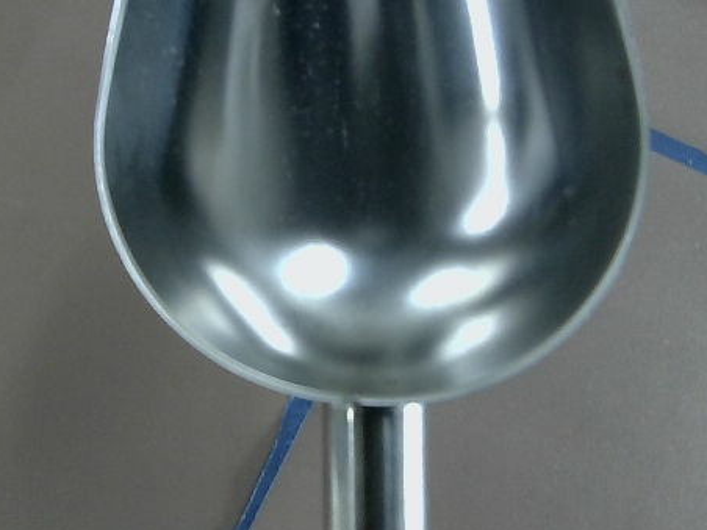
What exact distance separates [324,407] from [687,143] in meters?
0.293

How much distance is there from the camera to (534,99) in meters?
0.146

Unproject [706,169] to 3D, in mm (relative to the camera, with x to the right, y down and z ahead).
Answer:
(165, -45, 350)

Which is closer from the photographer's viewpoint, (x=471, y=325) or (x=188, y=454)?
(x=471, y=325)

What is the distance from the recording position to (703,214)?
34.7cm

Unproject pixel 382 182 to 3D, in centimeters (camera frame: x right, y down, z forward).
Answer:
(0.6, -1.6, 14.0)

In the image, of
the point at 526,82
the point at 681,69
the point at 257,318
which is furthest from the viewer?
the point at 681,69

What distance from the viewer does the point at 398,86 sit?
0.144 metres

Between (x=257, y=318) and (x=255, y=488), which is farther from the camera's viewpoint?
(x=255, y=488)

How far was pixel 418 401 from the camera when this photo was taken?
0.121 metres

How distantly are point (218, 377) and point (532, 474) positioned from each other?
0.146 meters

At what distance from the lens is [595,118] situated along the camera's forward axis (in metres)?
0.141

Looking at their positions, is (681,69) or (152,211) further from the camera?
(681,69)

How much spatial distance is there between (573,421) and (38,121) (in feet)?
0.935

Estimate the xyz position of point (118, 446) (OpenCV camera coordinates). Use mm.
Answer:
(-105, 81, 319)

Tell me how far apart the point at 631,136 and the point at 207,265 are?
82mm

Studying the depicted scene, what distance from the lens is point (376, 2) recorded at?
14.8 centimetres

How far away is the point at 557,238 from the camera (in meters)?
0.135

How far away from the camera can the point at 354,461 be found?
117mm

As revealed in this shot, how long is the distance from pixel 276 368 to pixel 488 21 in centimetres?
8.3

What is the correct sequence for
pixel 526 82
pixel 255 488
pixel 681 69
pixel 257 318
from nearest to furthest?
pixel 257 318
pixel 526 82
pixel 255 488
pixel 681 69

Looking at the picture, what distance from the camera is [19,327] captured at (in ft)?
1.062
